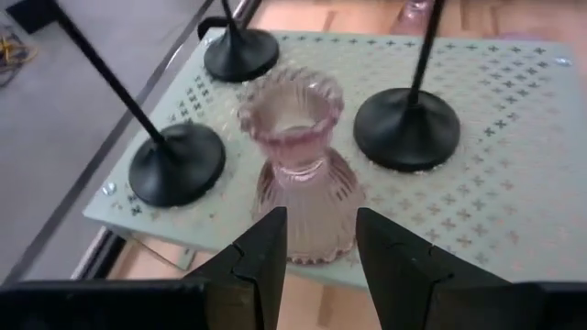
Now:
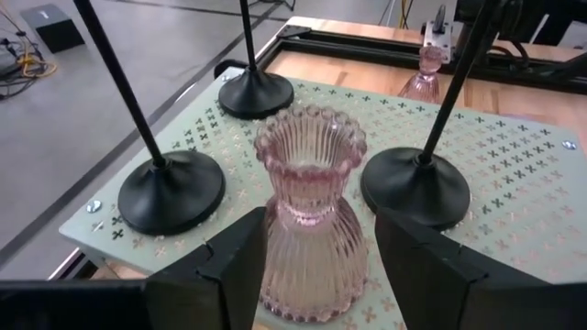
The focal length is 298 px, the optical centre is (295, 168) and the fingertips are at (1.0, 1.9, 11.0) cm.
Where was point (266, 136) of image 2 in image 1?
[247, 107]
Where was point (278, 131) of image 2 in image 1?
[258, 100]
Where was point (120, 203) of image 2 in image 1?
[132, 183]
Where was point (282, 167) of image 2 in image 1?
[265, 136]
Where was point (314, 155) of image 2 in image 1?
[297, 116]
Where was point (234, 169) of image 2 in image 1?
[230, 134]
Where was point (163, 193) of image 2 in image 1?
[168, 168]
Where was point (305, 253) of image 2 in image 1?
[304, 205]
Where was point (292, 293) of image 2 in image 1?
[298, 241]
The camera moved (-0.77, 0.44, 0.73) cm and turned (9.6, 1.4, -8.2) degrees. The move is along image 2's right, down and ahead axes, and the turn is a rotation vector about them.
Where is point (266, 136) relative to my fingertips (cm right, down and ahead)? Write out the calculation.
Same point in image 1: (247, 107)
Lens distortion: small
With the camera's turn undone = (247, 107) rotated by (-9.6, -1.4, 8.2) degrees = (246, 151)
Disparity in x = 246 - 266 = -20 px
Pixels from centre = 246 - 295 = -49 px
Depth = (focal length × move right - pixels from centre × move ahead) / disparity = (298 × (-0.77) - (-49) × 0.73) / (-20) = (-229.46 - (-35.77)) / (-20) = -193.69 / (-20) = 9.7 cm
Right of the camera = (x - centre x) × depth / focal length = (266 - 295) × 9.7 / 298 = -0.9 cm
Down from the camera = (y - centre y) × depth / focal length = (136 - 168) × 9.7 / 298 = -1.0 cm
Offset = (right, down, depth) - fingertips = (-0.9, -1.0, 9.7) - (1.0, 1.9, 11.0) = (-1.9, -2.9, -1.3) cm
If I closed now, would that point be between the fingertips? no
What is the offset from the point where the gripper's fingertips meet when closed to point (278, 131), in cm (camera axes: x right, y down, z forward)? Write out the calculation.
Same point in image 1: (258, 100)
Lens distortion: small
With the camera's turn undone = (258, 100) rotated by (-9.6, -1.4, 8.2) degrees = (258, 146)
Disparity in x = 258 - 278 = -20 px
Pixels from centre = 258 - 295 = -37 px
Depth = (focal length × move right - pixels from centre × move ahead) / disparity = (298 × (-0.77) - (-37) × 0.73) / (-20) = (-229.46 - (-27.01)) / (-20) = -202.45 / (-20) = 10.1 cm
Right of the camera = (x - centre x) × depth / focal length = (278 - 295) × 10.1 / 298 = -0.6 cm
Down from the camera = (y - centre y) × depth / focal length = (131 - 168) × 10.1 / 298 = -1.3 cm
Offset = (right, down, depth) - fingertips = (-0.6, -1.3, 10.1) - (1.0, 1.9, 11.0) = (-1.6, -3.2, -0.9) cm
If I closed now, would that point be between the fingertips? no
